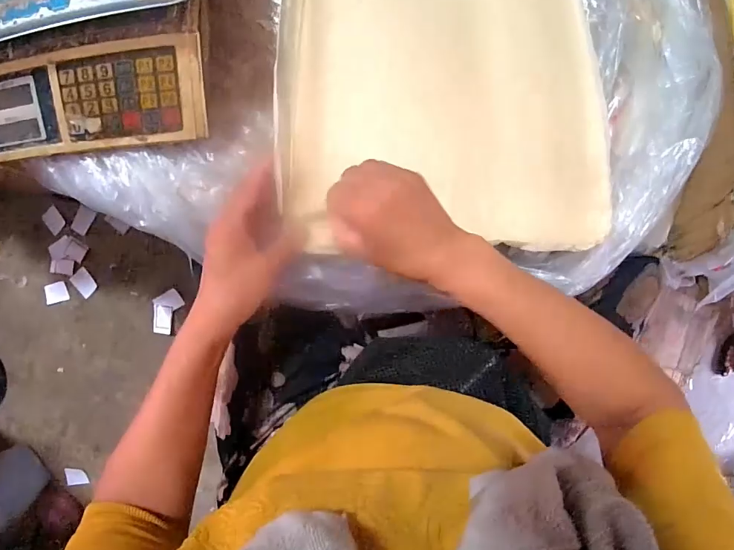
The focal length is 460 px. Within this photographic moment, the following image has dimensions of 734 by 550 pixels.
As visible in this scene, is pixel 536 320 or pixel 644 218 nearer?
pixel 536 320

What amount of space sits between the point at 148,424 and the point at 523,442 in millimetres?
303

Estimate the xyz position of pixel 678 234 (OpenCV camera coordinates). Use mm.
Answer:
(395, -48, 476)

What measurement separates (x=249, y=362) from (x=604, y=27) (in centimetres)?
56.6

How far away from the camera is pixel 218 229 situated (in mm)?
344

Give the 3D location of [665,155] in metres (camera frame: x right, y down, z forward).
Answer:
(0.348, -0.133, 0.431)

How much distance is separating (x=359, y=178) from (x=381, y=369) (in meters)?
0.198

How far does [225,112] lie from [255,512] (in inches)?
13.01

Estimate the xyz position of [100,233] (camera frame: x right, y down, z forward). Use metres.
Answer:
(-0.508, -0.080, 0.770)

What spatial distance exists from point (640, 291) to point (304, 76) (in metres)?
0.462

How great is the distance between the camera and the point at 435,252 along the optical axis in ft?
1.091

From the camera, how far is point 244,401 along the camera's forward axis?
1.450 ft

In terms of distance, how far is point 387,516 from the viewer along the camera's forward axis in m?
0.247

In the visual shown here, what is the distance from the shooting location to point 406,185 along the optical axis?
0.343m

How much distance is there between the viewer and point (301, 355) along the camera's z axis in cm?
46.0

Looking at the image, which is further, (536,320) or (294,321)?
(294,321)

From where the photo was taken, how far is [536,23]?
431 mm

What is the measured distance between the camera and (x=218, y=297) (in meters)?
0.336

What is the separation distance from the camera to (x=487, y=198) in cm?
42.7

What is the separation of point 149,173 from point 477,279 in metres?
0.289
